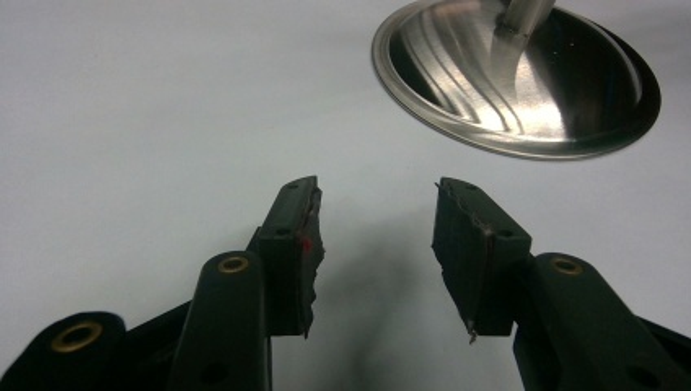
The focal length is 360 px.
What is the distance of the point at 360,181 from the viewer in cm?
14.3

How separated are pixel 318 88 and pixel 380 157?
53mm

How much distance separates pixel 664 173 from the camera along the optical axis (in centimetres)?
14.8

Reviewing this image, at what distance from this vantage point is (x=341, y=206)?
0.136m

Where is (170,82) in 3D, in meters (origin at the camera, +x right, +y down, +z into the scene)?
(-0.089, -0.058, 0.178)

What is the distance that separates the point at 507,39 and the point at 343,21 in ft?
0.310

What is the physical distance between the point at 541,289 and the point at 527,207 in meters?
0.085

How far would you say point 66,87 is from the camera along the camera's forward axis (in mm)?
174

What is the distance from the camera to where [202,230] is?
0.129 m

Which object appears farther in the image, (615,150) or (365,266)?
(615,150)

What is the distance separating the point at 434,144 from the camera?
15.6cm

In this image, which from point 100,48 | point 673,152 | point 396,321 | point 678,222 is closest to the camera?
point 396,321

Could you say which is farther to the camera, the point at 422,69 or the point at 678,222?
the point at 422,69

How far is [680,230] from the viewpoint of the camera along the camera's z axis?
13.1 centimetres

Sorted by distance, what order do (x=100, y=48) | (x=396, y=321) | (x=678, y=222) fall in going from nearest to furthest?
1. (x=396, y=321)
2. (x=678, y=222)
3. (x=100, y=48)

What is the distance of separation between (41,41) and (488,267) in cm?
25.6

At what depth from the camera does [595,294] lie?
0.059 m

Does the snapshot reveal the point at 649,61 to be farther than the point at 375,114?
Yes

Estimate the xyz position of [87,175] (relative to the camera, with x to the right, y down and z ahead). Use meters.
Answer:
(-0.105, -0.009, 0.143)

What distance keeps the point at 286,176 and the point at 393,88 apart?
71 millimetres

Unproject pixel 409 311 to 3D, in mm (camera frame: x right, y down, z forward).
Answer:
(20, 37, 112)

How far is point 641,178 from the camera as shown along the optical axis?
14.6cm

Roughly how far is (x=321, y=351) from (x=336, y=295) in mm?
17
